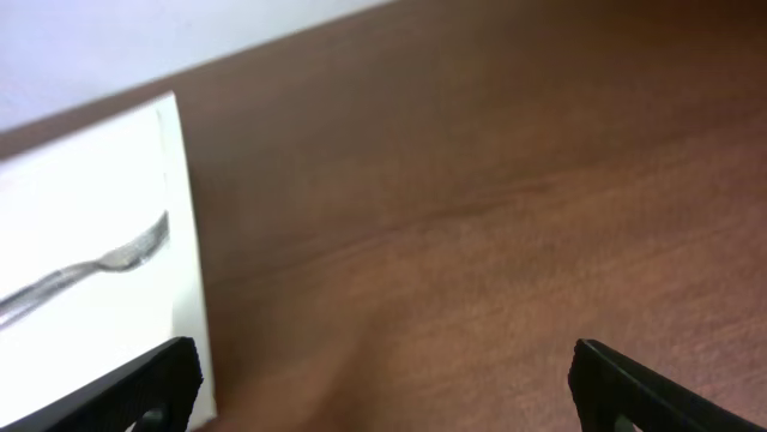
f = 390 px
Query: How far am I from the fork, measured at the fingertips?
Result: 30.6 centimeters
